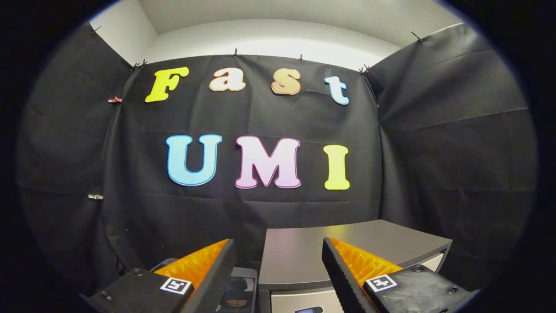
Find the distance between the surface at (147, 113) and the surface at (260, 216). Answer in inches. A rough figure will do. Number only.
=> 36
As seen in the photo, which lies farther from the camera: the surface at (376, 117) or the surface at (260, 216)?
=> surface at (376, 117)
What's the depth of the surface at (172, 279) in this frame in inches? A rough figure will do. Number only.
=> 2
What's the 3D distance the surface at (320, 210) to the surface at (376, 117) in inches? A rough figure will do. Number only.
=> 31
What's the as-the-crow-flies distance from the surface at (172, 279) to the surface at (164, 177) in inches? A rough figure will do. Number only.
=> 34
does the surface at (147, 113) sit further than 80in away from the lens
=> no
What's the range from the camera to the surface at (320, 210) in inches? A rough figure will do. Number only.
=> 34
